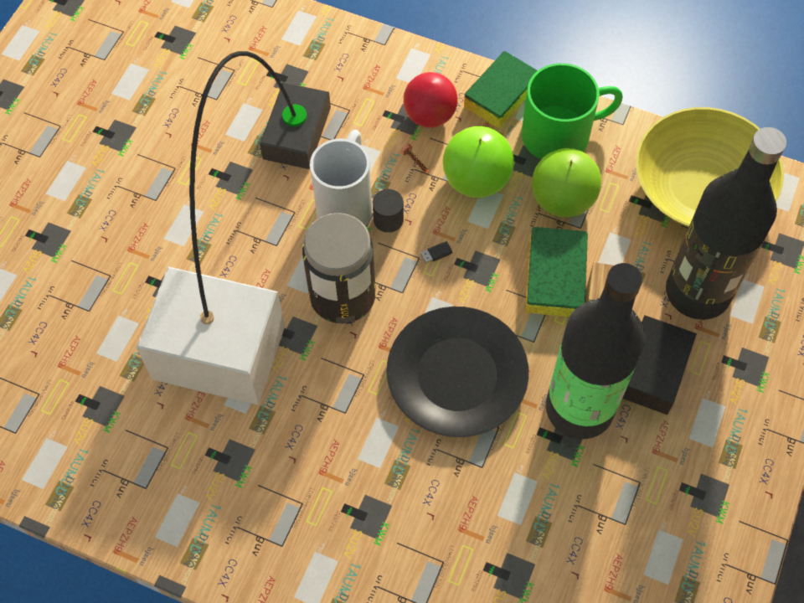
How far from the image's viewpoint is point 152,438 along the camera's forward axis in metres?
1.290

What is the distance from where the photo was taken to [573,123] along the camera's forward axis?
1376mm

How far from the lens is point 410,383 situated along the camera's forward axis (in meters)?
1.308

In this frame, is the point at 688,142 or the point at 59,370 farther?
the point at 688,142

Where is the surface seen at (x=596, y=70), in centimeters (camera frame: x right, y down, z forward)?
(39.0, -46.2, 238.6)

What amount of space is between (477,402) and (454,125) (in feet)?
1.215

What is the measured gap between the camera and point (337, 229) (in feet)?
4.130

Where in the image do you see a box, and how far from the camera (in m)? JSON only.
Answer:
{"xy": [660, 365], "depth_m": 1.286}

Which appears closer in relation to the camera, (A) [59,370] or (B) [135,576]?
(B) [135,576]

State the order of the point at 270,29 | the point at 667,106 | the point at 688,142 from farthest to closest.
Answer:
the point at 667,106, the point at 270,29, the point at 688,142

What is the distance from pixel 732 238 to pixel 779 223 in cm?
25.0

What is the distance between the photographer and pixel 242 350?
1239 millimetres

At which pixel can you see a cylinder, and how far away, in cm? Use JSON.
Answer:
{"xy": [388, 210], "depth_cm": 137.3}

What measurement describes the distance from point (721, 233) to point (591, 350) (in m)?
0.198

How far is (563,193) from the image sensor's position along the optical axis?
135.5cm

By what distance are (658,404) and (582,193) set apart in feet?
0.837

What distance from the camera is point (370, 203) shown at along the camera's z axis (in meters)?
1.390

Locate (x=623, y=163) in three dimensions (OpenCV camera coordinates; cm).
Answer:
(26.9, -16.7, 144.6)

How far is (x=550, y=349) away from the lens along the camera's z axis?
52.57 inches
